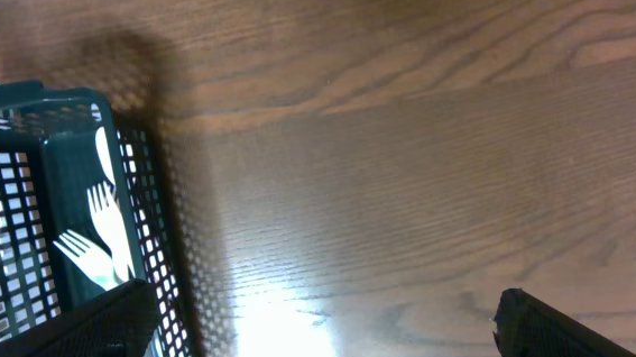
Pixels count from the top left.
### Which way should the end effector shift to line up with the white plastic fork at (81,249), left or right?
Left, I think.

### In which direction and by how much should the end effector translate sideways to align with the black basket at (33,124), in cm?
22.0 cm left, approximately.

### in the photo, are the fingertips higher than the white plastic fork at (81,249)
No.

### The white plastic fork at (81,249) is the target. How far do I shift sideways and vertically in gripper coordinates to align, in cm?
Move 21.1 cm left and 11.4 cm down.

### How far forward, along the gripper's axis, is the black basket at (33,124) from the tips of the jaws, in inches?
7.5 in along the approach axis.

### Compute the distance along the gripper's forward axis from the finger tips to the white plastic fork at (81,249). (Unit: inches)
Approx. 7.3 in.

